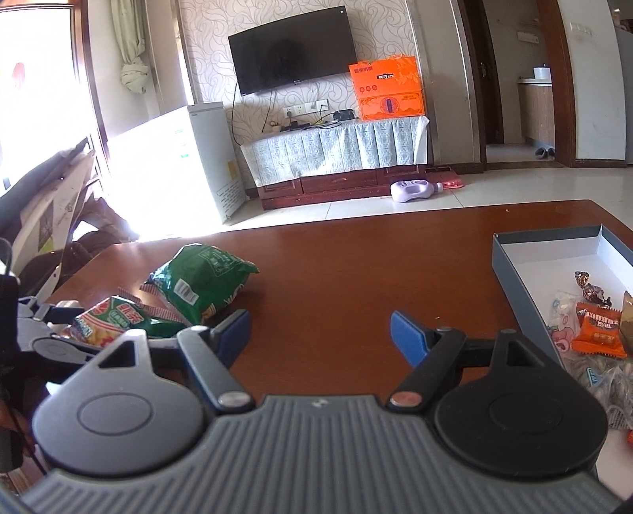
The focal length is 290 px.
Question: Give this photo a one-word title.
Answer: Snacks

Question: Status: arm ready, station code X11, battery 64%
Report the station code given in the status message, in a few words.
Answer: Station code X11.

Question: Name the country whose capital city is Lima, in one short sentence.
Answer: Lima is the capital of Peru.

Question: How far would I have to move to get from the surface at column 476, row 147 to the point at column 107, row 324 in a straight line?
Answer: 2.54m

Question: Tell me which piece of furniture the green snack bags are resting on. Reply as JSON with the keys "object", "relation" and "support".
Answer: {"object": "green snack bags", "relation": "on", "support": "brown table"}

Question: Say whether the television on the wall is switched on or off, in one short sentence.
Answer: The television appears to be off, as its screen is dark.

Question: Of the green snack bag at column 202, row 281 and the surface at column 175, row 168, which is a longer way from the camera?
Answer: the surface at column 175, row 168

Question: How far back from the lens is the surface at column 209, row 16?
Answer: 1.90m

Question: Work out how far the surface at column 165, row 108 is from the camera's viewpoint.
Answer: 2.36m

